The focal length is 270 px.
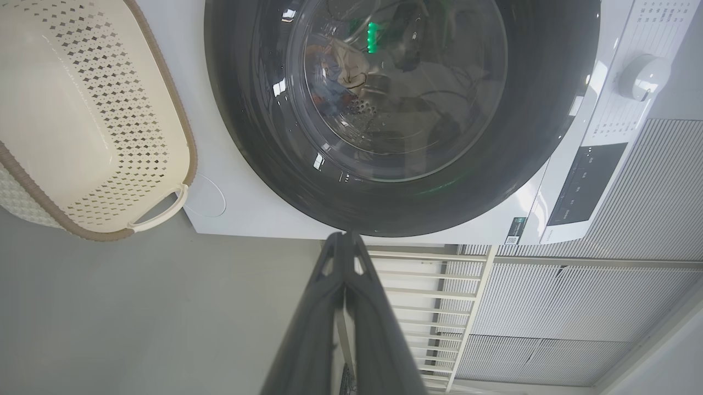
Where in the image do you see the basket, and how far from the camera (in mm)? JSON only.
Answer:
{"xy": [184, 131], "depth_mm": 420}

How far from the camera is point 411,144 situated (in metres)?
0.435

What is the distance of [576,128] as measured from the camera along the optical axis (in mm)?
348

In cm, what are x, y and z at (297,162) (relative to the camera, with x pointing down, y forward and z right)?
(-4.1, 41.0, -8.3)

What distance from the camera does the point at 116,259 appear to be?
1.375 feet

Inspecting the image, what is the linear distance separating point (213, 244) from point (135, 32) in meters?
0.486

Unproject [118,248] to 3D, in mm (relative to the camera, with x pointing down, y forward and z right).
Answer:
(97, 425, -382)

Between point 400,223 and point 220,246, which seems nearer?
point 400,223

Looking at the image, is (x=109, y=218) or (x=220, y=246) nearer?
(x=109, y=218)

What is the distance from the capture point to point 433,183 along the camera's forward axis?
0.412 metres

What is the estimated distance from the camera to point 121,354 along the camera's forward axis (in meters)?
0.418

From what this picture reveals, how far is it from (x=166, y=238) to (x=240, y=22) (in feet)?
1.423

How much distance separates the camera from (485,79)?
36.0cm

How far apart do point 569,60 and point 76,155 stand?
65.0 cm

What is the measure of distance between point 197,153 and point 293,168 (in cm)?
18.9

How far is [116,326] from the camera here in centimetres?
41.4

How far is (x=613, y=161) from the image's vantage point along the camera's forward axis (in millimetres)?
374
